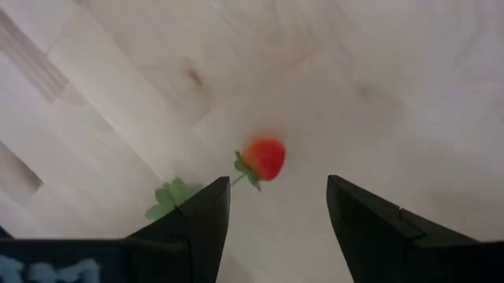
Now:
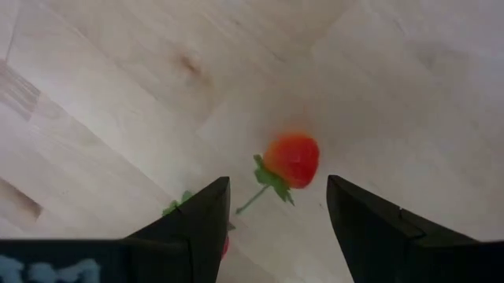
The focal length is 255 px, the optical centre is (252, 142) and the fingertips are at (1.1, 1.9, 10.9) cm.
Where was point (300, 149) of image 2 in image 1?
[272, 150]
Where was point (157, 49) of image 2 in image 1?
[172, 62]
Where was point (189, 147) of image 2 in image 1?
[184, 140]
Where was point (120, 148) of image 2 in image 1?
[127, 136]
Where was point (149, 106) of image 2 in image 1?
[157, 105]
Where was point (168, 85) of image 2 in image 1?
[176, 90]
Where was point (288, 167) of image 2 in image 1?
[261, 163]
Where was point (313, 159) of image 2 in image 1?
[280, 159]
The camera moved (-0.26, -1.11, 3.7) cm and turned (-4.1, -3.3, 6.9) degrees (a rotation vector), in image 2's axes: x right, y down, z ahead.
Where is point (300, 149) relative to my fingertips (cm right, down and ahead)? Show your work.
In image 1: (272, 150)
Lens distortion: small
Corrected for the turn = (272, 150) rotated by (4.1, 3.3, -6.9) degrees = (287, 128)
Disparity in y = 128 − 149 = -21 px
Pixels from centre = 128 − 142 = -14 px
Depth = (focal length × move down − pixels from centre × move ahead) / disparity = (255 × (-1.11) − (-14) × 3.7) / (-21) = (-283.05 − (-51.8)) / (-21) = -231.25 / (-21) = 11.0 cm
Right of the camera = (x − centre x) × depth / focal length = (300 − 252) × 11.0 / 255 = 2.1 cm
Down from the camera = (y − centre y) × depth / focal length = (149 − 142) × 11.0 / 255 = 0.3 cm
From the fingertips = (right, down, depth) − fingertips = (2.1, 0.3, 11.0) − (1.1, 1.9, 10.9) = (1.0, -1.6, 0.1) cm
Is that point where the fingertips would close? maybe
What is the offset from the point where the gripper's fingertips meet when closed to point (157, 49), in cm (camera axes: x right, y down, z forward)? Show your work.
In image 1: (172, 62)
Lens distortion: small
Corrected for the turn = (172, 62) rotated by (4.1, 3.3, -6.9) degrees = (176, 53)
Disparity in x = 176 − 157 = 19 px
Pixels from centre = 176 − 252 = -76 px
Depth = (focal length × move right − pixels from centre × move ahead) / disparity = (255 × (-0.26) − (-76) × 3.7) / 19 = (-66.3 − (-281.2)) / 19 = 214.9 / 19 = 11.3 cm
Right of the camera = (x − centre x) × depth / focal length = (157 − 252) × 11.3 / 255 = -4.2 cm
Down from the camera = (y − centre y) × depth / focal length = (49 − 142) × 11.3 / 255 = -4.1 cm
From the fingertips = (right, down, depth) − fingertips = (-4.2, -4.1, 11.3) − (1.1, 1.9, 10.9) = (-5.3, -6.0, 0.4) cm
Is that point where the fingertips would close? no
